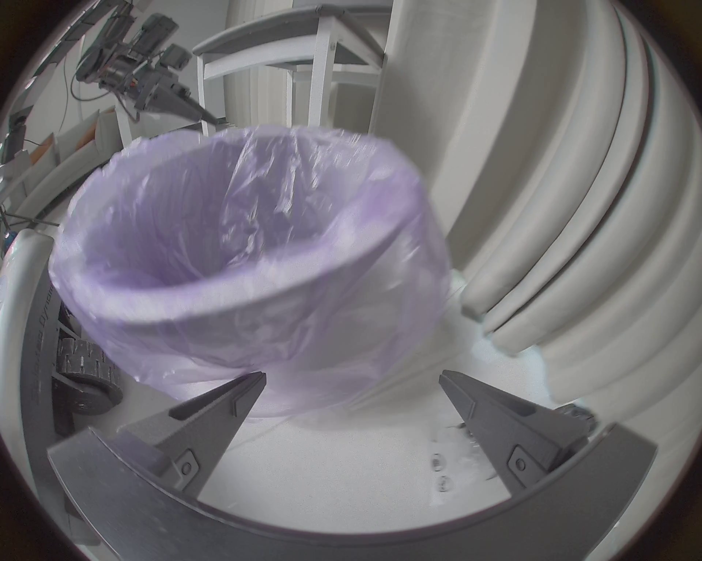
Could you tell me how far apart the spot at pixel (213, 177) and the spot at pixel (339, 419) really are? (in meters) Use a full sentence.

The distance of the spot at pixel (213, 177) from the spot at pixel (339, 419) is about 0.33 m.

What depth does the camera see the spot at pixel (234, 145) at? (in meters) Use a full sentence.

Measured from the camera, the spot at pixel (234, 145) is 0.16 m away.

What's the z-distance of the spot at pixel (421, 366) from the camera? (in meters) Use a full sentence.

Looking through the camera, the spot at pixel (421, 366) is about 0.28 m away.

